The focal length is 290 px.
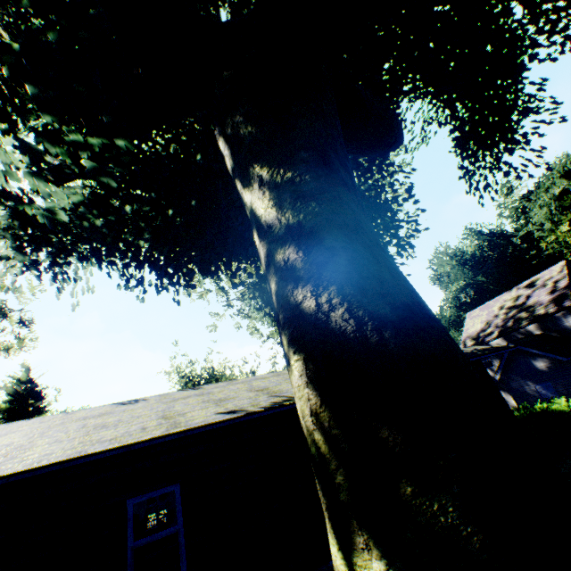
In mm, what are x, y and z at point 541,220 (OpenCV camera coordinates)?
(51452, -13020, 57469)

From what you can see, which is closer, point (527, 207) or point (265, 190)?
point (265, 190)

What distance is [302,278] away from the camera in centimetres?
234

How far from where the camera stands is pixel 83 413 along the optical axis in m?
9.66

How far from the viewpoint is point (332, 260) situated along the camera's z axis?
2.30 meters

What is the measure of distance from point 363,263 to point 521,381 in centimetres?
2841

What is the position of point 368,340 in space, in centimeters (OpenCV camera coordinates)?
(57, 37, 194)

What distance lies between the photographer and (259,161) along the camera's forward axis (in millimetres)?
3170

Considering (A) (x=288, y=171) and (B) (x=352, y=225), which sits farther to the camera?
(A) (x=288, y=171)

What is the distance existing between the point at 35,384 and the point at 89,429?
27226mm

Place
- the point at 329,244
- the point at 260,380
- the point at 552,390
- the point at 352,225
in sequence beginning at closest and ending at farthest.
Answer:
1. the point at 329,244
2. the point at 352,225
3. the point at 260,380
4. the point at 552,390

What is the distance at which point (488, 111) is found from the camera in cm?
1066

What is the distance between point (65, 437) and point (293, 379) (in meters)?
7.28

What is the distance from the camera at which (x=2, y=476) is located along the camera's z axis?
466 cm

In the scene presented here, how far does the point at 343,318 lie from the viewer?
205 centimetres

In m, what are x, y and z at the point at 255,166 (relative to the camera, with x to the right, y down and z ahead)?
(-0.33, -1.32, 3.17)

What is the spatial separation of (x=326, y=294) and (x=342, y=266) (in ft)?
0.90

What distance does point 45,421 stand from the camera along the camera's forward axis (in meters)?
9.16

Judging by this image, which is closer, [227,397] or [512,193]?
[227,397]

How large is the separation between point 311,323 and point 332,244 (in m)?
0.70

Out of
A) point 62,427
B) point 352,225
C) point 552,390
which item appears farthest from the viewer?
point 552,390

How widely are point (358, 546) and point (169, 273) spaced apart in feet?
36.2

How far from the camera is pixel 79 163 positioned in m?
7.73
